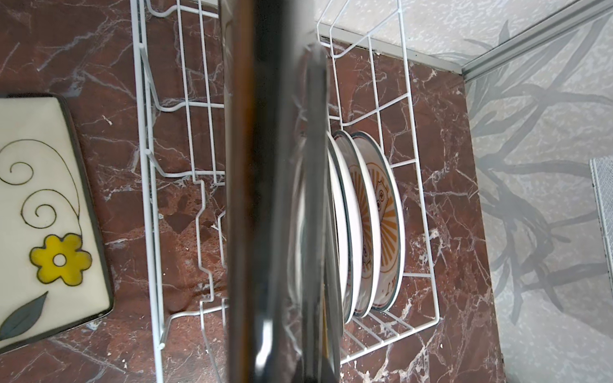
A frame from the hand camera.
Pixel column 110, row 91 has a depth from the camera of 12.3in.
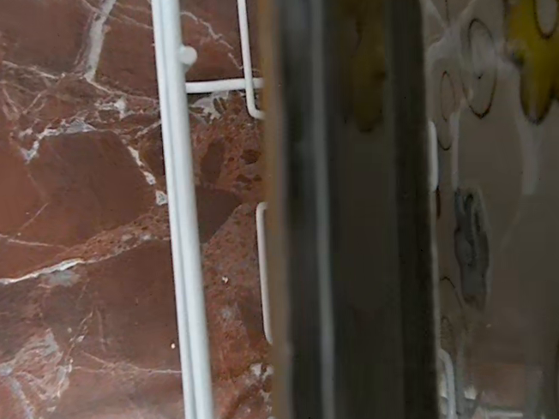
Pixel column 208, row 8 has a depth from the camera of 10.2in.
